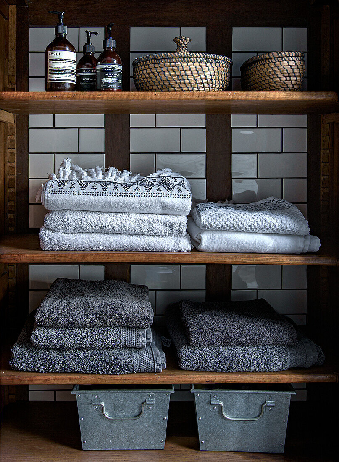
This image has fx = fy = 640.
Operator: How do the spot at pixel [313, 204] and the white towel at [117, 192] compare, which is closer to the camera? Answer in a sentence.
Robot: The nearer one is the white towel at [117, 192].
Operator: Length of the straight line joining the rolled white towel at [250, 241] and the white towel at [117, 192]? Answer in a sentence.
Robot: I'd say 0.38 m.
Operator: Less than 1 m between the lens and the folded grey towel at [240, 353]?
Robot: no
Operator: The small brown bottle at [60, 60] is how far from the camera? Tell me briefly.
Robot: Looks like 1.68 m.
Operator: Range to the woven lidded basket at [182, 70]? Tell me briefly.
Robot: Depth: 1.70 m.
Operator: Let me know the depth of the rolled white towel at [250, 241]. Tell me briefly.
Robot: Around 1.72 m.
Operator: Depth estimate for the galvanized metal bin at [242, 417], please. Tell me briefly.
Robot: Depth: 1.72 m.
